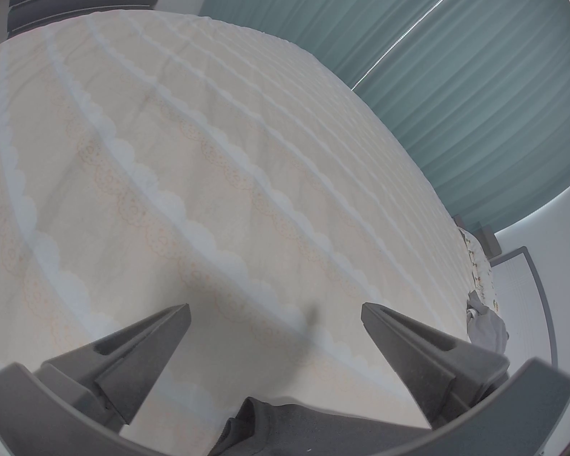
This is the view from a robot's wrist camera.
- Find the distance between the surface at [226, 130] and the camera. In cm, please. Round it.
- 17 centimeters
- Which one is farther, camera-wise: the surface at [330, 337] or the surface at [338, 147]?
- the surface at [338, 147]
- Quick one: depth of the surface at [345, 70], in cm? Round it.
- 103 centimeters
- distance from camera to the surface at [321, 347], in cm? Round it.
- 13 centimeters
- Depth reading at the surface at [423, 84], in cm? Round it.
- 87 centimeters
- Estimate the distance between the camera and the surface at [199, 102]. In cm, please. Round it.
- 16 centimeters
